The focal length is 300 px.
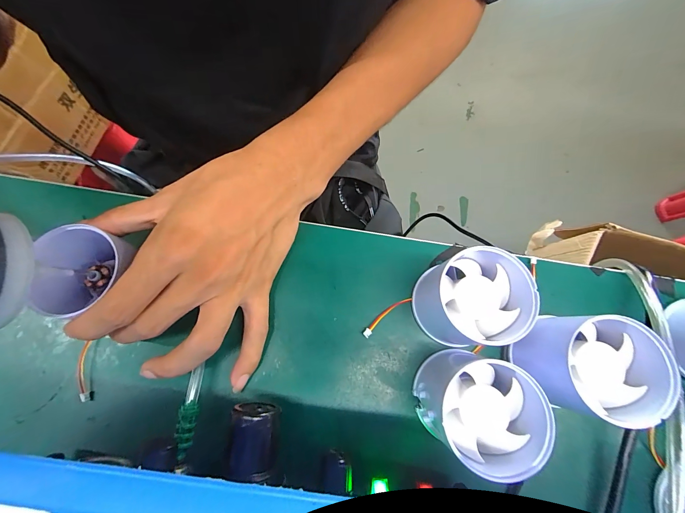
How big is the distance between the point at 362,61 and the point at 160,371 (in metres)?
0.244

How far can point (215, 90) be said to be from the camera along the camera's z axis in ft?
0.793

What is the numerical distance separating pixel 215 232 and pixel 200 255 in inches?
0.60

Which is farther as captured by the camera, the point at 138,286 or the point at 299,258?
the point at 299,258

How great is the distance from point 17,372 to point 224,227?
175 mm

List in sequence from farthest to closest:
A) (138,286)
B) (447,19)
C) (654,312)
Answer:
(447,19), (654,312), (138,286)

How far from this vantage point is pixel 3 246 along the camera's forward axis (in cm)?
12.1

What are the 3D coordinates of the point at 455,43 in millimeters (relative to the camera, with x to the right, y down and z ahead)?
(91, -172, 239)

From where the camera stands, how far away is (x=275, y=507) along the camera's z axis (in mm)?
92

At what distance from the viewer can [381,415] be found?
186mm

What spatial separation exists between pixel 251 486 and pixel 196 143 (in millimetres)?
296

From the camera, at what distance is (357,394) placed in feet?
0.620

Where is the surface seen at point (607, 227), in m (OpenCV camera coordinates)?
(0.492, -0.054, 0.549)

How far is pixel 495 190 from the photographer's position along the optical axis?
170.9 centimetres

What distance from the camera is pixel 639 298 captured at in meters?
0.188

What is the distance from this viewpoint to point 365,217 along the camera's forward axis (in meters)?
0.387

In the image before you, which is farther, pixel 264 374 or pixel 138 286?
pixel 264 374

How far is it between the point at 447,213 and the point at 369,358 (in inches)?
36.02

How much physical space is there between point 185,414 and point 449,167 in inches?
41.89

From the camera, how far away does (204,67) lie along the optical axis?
231 millimetres

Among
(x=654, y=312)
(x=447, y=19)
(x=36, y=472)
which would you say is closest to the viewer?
(x=36, y=472)

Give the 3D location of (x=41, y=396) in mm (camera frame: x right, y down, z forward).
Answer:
(-192, 89, 188)

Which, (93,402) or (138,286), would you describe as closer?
(138,286)
